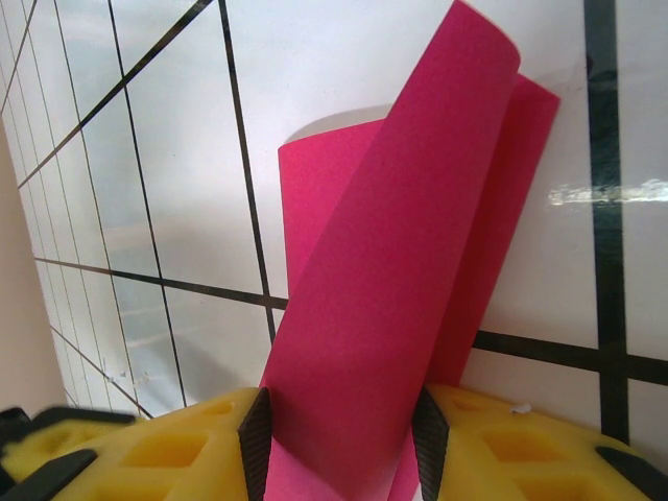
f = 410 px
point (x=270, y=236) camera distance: 5.1 inches.
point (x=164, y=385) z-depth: 9.6 inches.
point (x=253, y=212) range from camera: 5.3 inches.
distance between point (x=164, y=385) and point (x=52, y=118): 9.5 inches.
